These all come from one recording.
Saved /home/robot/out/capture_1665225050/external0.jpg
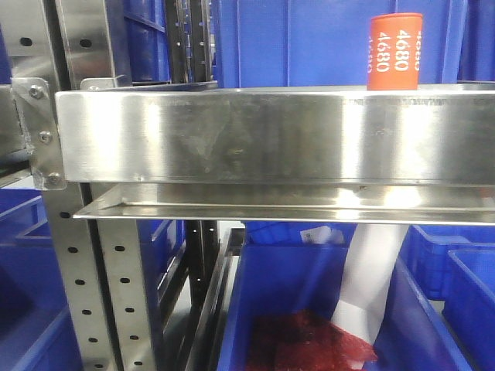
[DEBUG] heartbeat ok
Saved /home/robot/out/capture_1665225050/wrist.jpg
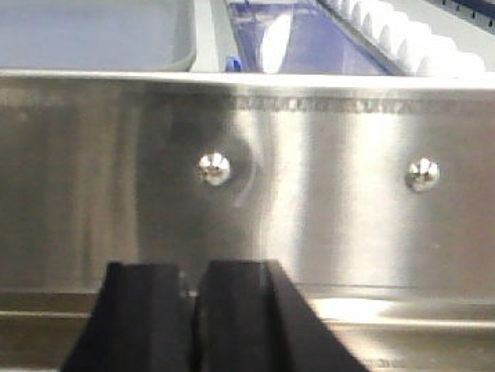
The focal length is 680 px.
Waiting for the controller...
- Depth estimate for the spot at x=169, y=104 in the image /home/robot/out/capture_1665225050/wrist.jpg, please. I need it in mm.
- 186 millimeters
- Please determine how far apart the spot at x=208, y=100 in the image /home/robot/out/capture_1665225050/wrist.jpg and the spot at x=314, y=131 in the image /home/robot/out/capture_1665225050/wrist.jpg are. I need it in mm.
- 31 millimeters
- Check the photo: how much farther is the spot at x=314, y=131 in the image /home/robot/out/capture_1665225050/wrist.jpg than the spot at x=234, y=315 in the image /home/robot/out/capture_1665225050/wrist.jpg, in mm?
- 95 millimeters
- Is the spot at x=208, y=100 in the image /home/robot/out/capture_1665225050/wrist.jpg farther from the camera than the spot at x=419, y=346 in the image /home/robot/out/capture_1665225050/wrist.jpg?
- no
